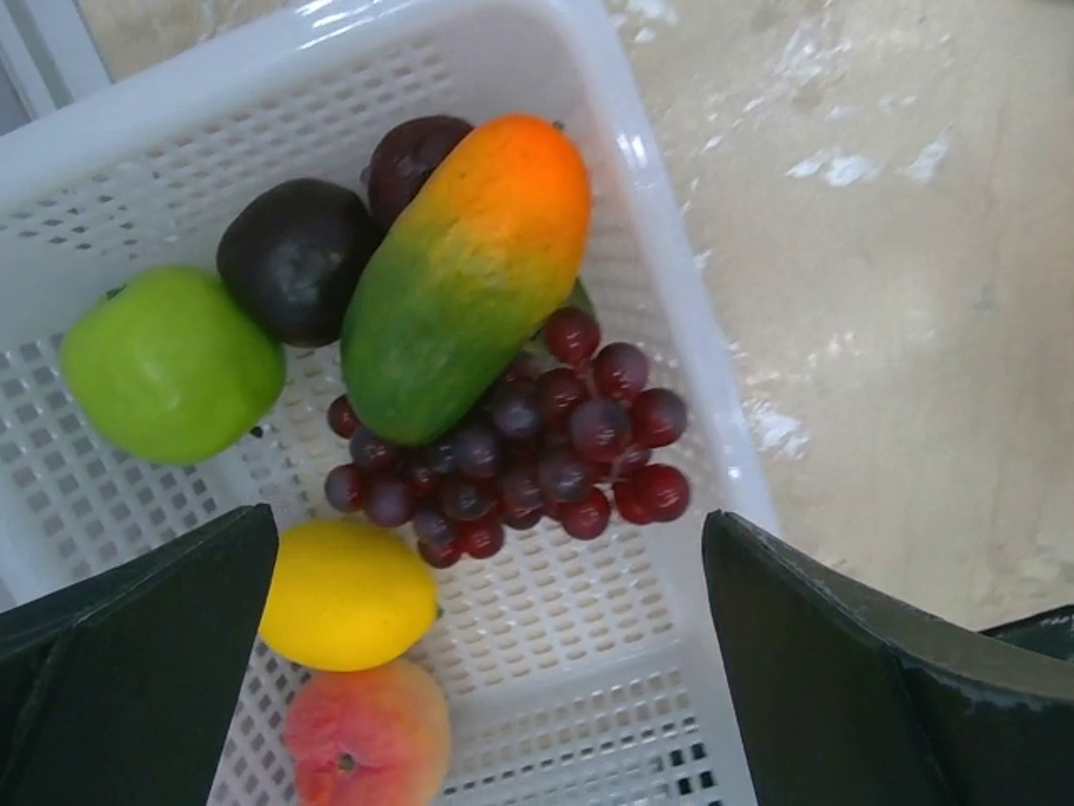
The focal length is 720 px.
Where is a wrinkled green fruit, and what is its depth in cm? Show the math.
Position in the image: (170, 365)
Endpoints: (107, 299), (235, 441)
Apparent size = √((235 − 107)² + (441 − 299)²) = 191 px
True size ≈ 6.9 cm
Distance from the camera = focal length × true size / apparent size = 720 × 6.9 / 191 = 26.0 cm
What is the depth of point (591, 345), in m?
0.24
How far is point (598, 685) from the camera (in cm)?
38.3
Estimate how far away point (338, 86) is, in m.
0.23
